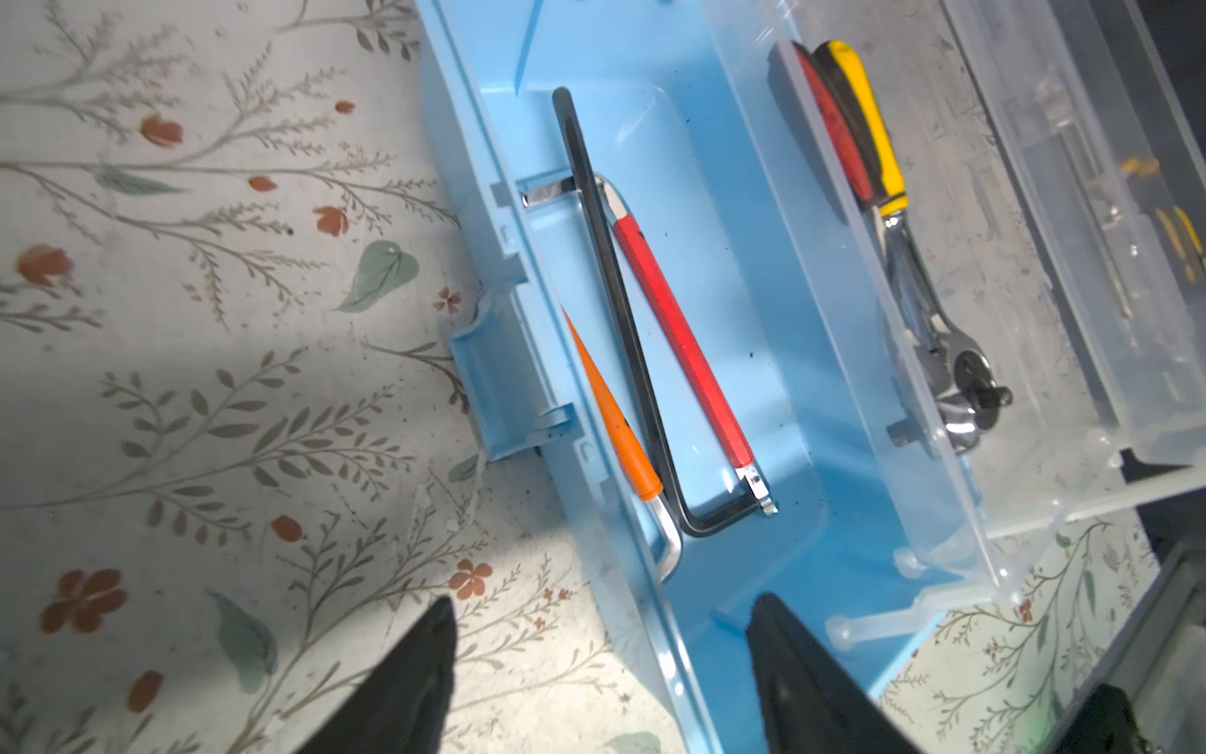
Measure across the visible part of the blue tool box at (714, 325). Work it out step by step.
Actual size: about 14.5 cm
Edge pixels: (476, 420), (878, 261)
Apparent size = sqrt((878 - 476)^2 + (420 - 261)^2) = 432 px
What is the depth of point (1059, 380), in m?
0.37
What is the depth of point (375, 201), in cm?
17.0
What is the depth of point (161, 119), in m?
0.15
